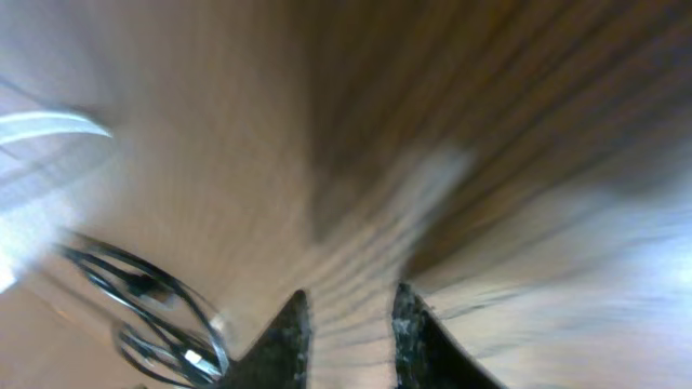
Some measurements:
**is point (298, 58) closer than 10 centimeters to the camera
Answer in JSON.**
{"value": true}

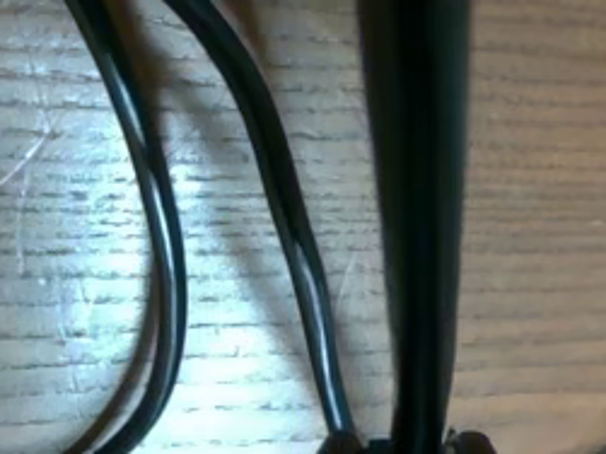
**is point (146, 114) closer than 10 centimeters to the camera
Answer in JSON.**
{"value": false}

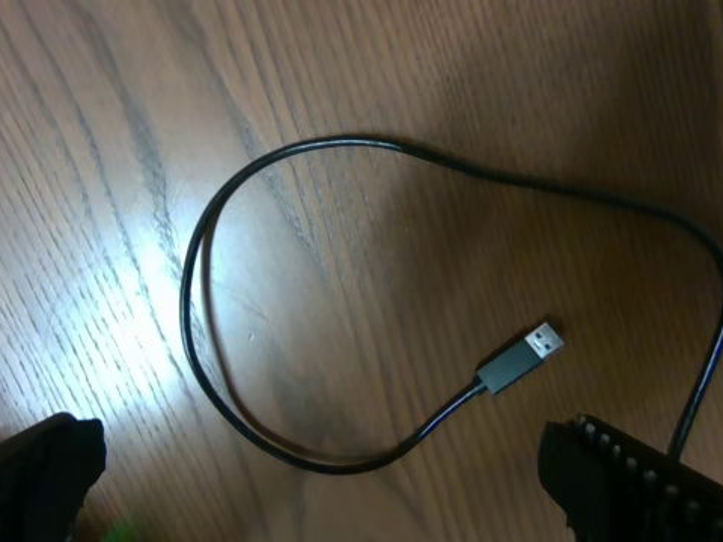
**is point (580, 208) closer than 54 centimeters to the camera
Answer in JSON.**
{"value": true}

